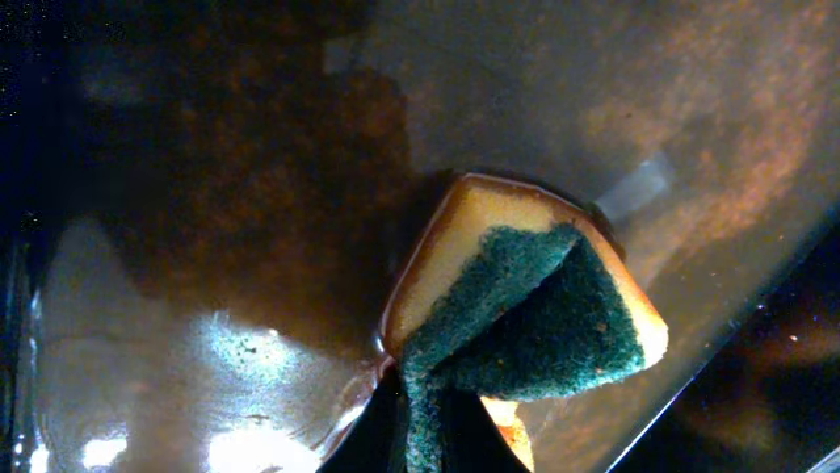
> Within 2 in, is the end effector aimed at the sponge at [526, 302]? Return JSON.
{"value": true}
